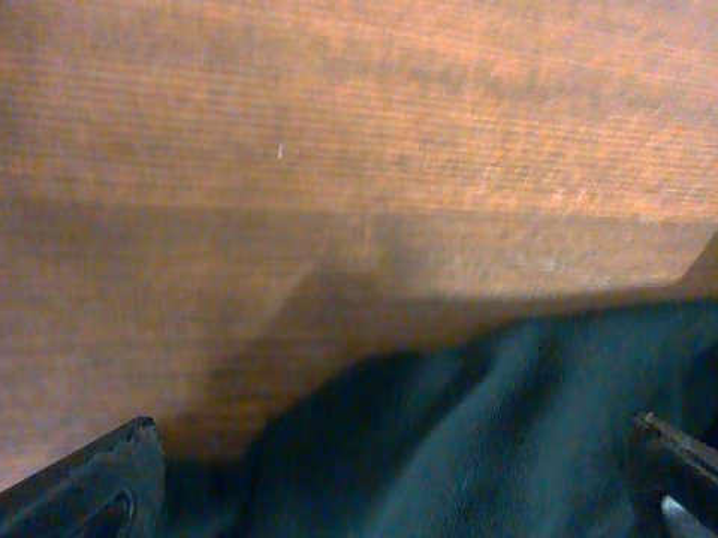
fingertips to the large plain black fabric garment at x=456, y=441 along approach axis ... 2.6 cm
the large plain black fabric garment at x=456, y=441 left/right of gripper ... right
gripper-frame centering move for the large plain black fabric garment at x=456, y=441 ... right by 1.7 cm, down by 2.6 cm
